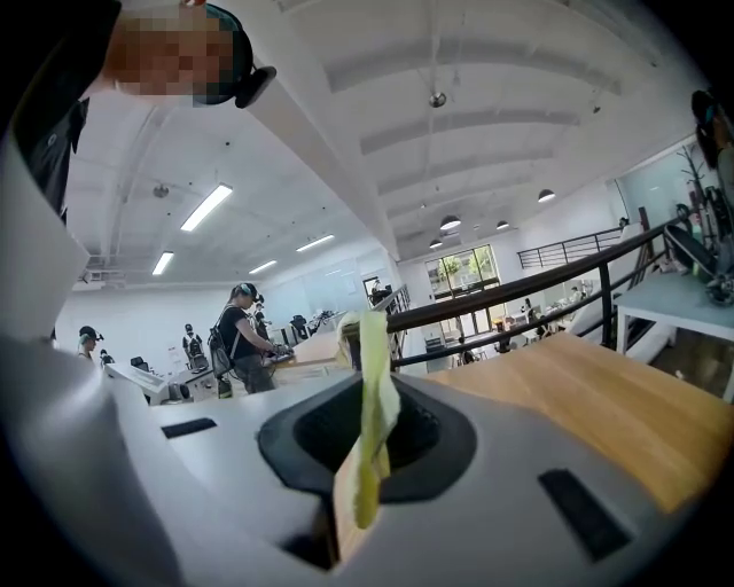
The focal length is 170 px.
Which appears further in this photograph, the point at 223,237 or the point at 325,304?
the point at 325,304

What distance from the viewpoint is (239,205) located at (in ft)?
9.45

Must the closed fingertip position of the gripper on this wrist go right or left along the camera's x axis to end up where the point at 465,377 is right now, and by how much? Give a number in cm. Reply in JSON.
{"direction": "right", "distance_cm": 34.6}

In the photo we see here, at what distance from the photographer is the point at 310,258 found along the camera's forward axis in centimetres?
559.5

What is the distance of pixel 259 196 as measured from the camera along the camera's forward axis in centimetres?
292.6

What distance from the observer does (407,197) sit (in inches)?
175.55

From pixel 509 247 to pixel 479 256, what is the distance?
124.6cm

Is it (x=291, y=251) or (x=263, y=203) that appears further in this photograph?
(x=291, y=251)

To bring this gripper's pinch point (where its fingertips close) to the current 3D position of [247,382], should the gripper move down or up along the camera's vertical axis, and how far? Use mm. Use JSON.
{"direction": "down", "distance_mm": 710}

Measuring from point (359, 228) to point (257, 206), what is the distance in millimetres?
2932

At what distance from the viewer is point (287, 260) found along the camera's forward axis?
5.55 metres

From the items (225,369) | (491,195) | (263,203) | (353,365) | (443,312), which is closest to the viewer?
(443,312)

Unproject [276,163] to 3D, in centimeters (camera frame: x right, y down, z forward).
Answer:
(-164.4, -213.4, 233.9)

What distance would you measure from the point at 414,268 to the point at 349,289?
8.823 ft

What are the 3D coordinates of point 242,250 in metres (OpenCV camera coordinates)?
(-4.139, -1.196, 4.636)

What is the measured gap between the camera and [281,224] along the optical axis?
13.800ft

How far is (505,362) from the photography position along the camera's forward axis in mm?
537

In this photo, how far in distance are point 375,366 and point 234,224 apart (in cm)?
491.2

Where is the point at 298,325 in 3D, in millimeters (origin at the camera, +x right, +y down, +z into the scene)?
(-2053, 1015, 4475)

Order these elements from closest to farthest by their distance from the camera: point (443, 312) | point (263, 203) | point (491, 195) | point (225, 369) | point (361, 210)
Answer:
1. point (443, 312)
2. point (225, 369)
3. point (361, 210)
4. point (263, 203)
5. point (491, 195)

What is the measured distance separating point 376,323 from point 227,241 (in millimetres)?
5616

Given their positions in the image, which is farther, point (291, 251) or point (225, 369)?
point (291, 251)

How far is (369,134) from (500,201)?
5.35m

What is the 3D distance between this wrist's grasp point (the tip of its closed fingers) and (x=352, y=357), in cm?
83.5

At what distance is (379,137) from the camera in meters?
2.44

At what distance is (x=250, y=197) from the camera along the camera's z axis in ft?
9.30

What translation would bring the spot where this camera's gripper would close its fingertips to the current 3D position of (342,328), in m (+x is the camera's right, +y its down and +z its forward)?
(-0.153, 0.156, 0.765)
